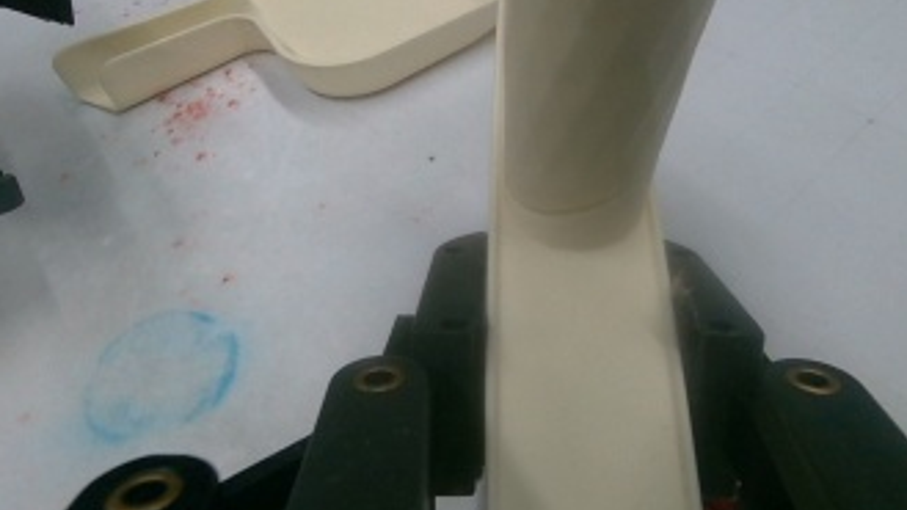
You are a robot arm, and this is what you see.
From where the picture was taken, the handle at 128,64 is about 25.3 centimetres away.
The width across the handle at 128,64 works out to 3.3 centimetres.
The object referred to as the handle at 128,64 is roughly 8.6 centimetres long.
